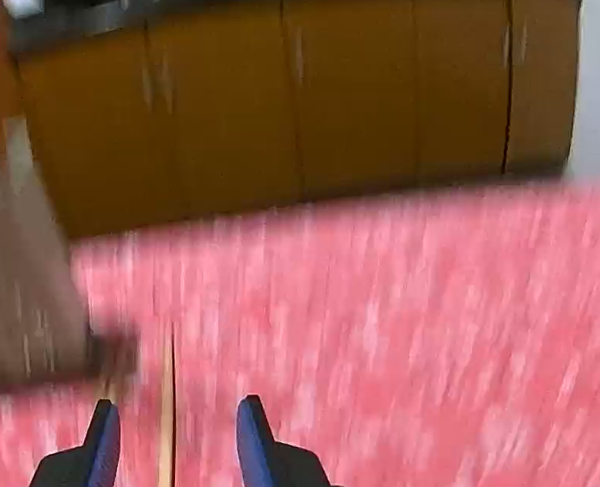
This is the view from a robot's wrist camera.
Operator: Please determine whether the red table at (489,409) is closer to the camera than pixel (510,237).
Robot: Yes
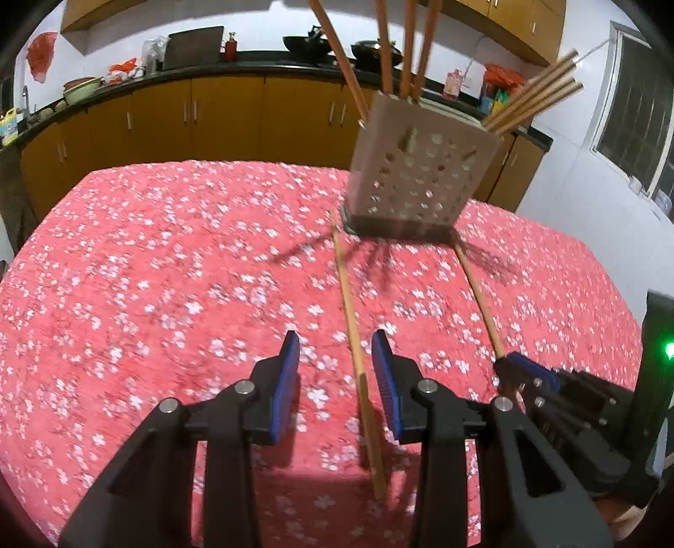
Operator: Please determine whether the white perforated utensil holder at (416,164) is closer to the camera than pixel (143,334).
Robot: No
